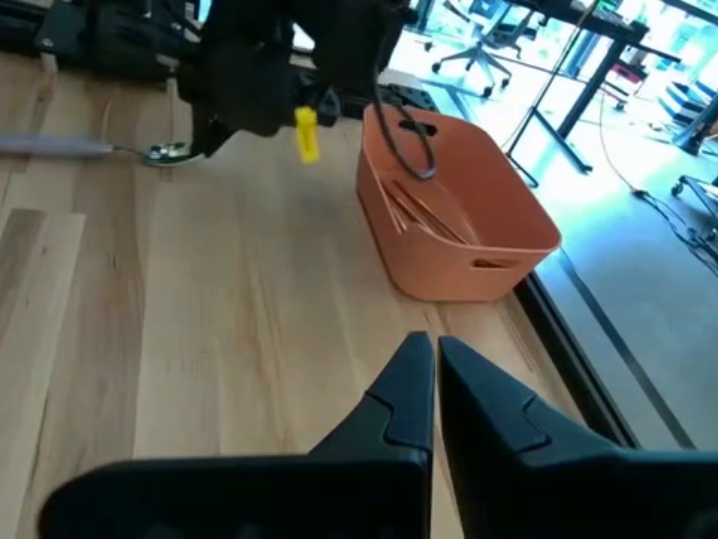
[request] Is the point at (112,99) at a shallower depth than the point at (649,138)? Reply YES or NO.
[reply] YES
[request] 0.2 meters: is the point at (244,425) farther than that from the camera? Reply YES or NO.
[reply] YES
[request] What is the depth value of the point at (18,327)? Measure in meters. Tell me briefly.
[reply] About 0.298 meters from the camera.
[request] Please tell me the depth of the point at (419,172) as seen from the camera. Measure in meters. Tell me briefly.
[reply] 0.533 meters from the camera.
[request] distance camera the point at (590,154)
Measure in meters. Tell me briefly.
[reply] Around 3.177 meters.
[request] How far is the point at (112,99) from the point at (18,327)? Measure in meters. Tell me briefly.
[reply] approx 0.274 meters
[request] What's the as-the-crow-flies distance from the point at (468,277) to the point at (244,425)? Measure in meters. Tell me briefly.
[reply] Estimated: 0.203 meters.
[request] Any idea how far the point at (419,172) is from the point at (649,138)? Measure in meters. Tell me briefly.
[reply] I get 4.120 meters.
